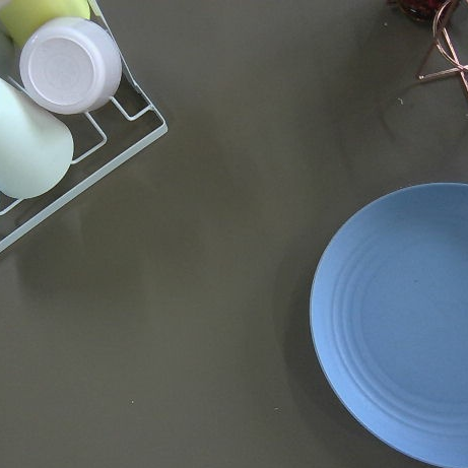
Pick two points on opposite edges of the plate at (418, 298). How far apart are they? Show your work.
Real span ≈ 21.9 cm
Opposite edges: (417, 186), (417, 458)
Span in the image = 458 - 186 = 272 px
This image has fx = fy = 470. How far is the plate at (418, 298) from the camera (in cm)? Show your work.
Depth = focal length · real span / span in the image = 470 · 21.9 / 272 = 37.8 cm
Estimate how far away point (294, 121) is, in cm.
46.1
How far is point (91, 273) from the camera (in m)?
0.452
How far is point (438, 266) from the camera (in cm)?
40.7
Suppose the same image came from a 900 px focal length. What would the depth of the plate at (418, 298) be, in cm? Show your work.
Depth = focal length · real span / span in the image = 900 · 21.9 / 272 = 72.5 cm
